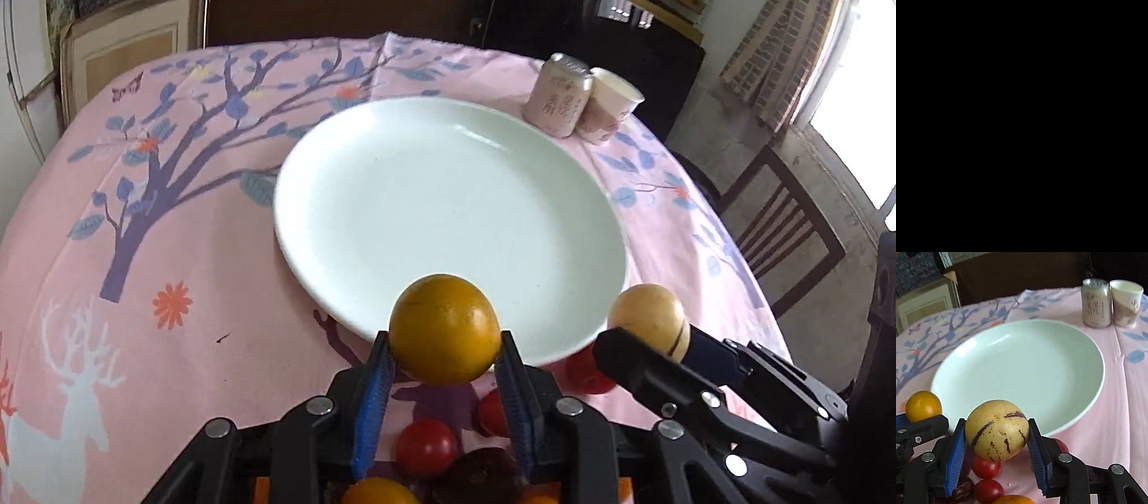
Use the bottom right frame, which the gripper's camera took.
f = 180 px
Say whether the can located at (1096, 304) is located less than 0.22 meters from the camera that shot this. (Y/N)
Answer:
N.
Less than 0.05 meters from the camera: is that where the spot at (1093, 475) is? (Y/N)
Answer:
N.
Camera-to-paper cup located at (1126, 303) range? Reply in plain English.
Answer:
The paper cup located at (1126, 303) sits about 0.281 meters away.
